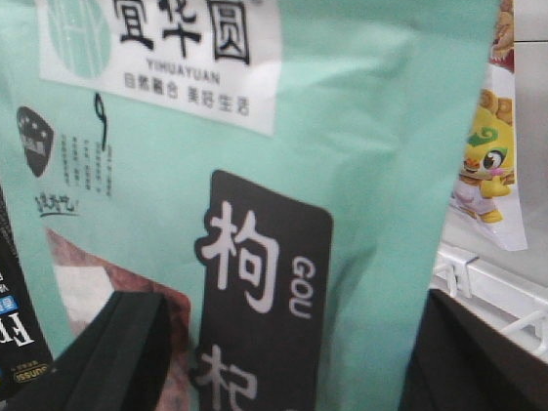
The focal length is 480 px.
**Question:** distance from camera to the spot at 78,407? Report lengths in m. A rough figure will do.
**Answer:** 0.07 m

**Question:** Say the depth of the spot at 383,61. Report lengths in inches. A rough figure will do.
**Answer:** 3 in

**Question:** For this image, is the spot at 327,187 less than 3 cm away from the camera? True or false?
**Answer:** false

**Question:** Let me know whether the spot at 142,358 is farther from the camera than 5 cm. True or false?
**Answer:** true

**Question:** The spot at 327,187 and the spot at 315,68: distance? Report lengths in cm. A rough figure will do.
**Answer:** 2 cm

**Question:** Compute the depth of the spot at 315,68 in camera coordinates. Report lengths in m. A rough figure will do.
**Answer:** 0.07 m

